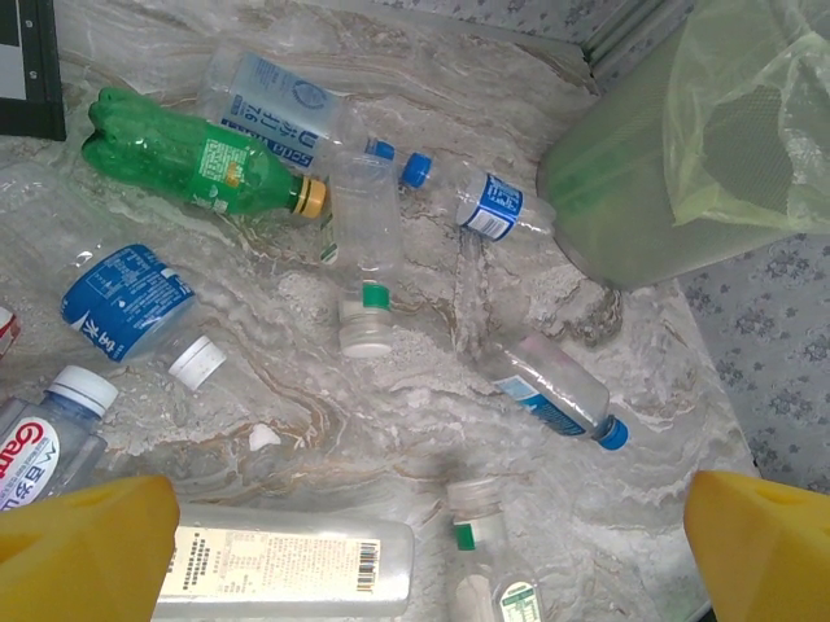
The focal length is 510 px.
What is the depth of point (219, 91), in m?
0.376
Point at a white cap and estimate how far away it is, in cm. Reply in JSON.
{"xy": [79, 385], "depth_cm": 28.1}
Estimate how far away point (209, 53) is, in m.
0.440
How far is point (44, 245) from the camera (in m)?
0.281
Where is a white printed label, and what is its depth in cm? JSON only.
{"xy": [30, 450], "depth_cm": 25.0}
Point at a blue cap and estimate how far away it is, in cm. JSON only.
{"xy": [419, 162], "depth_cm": 47.4}
